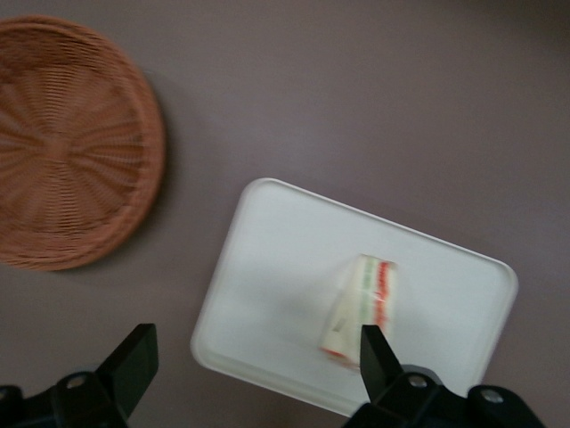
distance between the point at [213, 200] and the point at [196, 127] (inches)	3.8
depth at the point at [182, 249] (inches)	18.0
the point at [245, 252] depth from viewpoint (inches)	18.0
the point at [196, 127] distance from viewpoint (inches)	17.7
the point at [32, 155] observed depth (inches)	17.3
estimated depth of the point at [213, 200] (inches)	17.9
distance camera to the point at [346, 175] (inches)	17.8
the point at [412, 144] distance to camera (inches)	17.7
